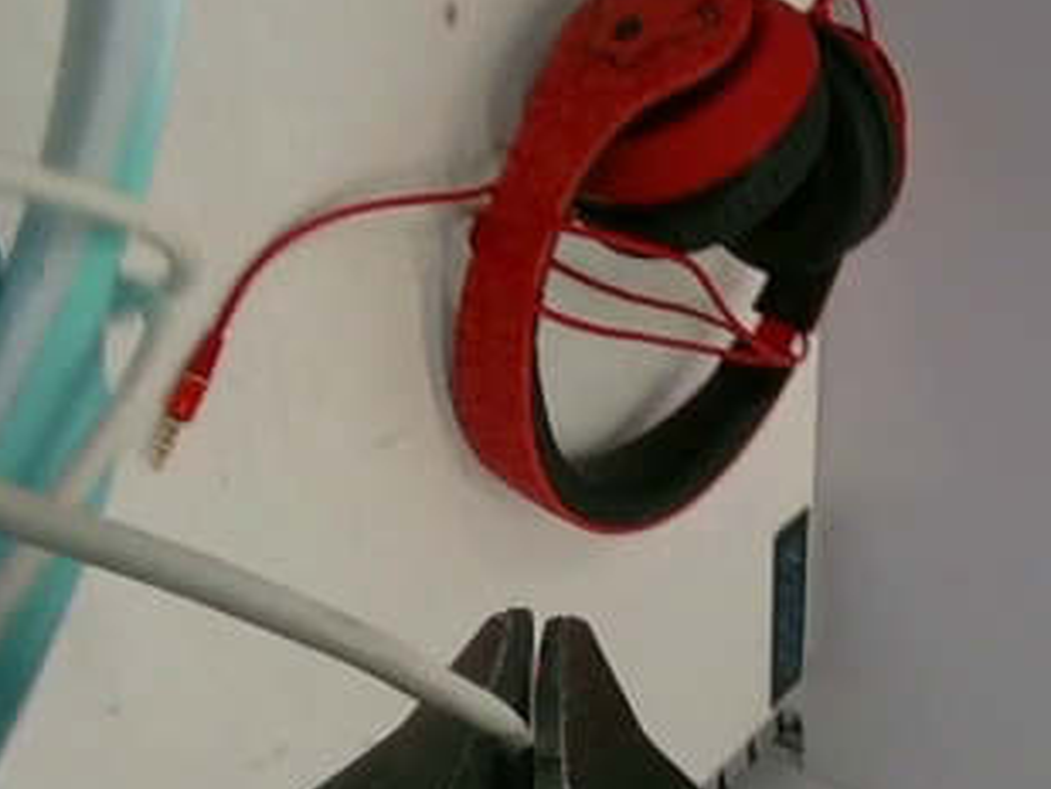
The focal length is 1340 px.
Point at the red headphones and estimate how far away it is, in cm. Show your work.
Position in the image: (698, 117)
Endpoints: (525, 493), (788, 5)
Size in the image = sqrt((788 - 525)^2 + (493 - 5)^2) = 554 px
Real size ≈ 16.7 cm
Depth = focal length * real size / size in the image = 1340 * 16.7 / 554 = 40.4 cm
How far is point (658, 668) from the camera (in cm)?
58.8
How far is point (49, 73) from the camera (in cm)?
29.5
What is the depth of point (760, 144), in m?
0.378
